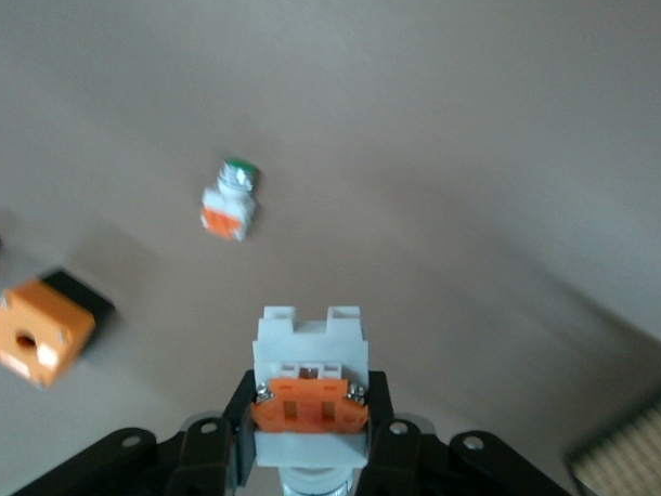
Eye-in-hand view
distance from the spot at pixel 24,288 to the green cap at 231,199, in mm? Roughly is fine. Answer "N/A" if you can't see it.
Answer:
approximately 218 millimeters
